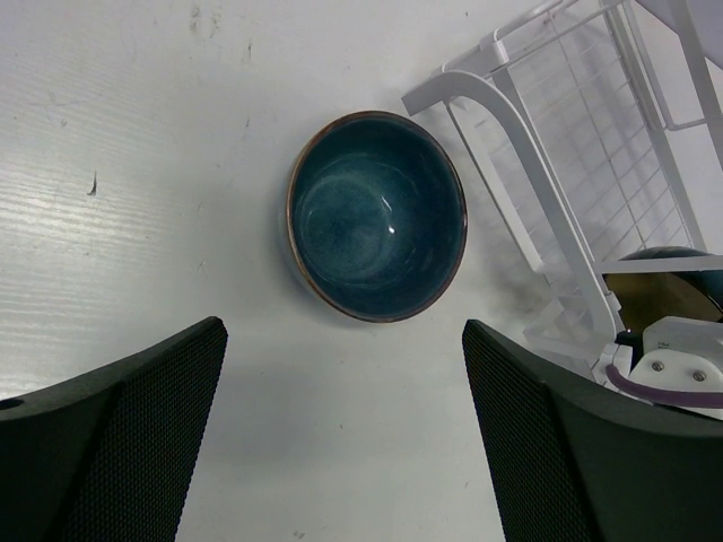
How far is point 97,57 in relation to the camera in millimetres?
269

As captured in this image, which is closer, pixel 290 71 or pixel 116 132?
pixel 116 132

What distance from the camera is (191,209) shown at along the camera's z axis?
0.967ft

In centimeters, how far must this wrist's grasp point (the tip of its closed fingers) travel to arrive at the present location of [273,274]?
18.2

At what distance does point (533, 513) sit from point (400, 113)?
341mm

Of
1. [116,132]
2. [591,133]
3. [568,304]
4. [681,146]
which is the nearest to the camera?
[116,132]

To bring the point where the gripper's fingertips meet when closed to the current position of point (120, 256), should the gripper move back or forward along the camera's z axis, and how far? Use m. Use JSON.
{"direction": "forward", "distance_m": 0.125}

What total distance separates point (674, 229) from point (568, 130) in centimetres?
24.3

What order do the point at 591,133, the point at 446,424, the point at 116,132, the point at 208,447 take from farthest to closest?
the point at 591,133 > the point at 446,424 > the point at 208,447 > the point at 116,132

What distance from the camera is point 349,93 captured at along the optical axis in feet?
1.156

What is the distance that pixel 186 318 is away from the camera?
29.2 centimetres

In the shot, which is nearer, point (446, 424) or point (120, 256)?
point (120, 256)

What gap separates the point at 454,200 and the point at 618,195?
318 millimetres

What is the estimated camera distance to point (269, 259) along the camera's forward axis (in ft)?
1.050

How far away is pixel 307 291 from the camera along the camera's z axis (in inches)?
13.14

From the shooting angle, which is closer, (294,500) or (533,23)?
(294,500)

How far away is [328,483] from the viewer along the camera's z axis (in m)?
0.340

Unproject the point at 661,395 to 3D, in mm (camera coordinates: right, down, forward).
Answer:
(163, 66, 236)

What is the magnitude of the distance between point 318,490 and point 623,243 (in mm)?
449

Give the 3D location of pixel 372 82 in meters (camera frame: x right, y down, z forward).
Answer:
(0.010, -0.157, 0.362)

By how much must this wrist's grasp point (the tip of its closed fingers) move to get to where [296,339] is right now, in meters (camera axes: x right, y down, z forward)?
(-0.041, 0.031, 0.180)

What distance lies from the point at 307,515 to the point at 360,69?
0.352 m

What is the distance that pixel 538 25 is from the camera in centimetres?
45.6

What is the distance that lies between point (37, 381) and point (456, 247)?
0.279 metres

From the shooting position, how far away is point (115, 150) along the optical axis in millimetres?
273

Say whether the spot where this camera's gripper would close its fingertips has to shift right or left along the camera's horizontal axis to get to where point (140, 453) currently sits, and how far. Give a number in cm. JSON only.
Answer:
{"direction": "left", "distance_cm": 4.2}

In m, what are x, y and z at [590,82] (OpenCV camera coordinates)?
(0.264, -0.219, 0.501)
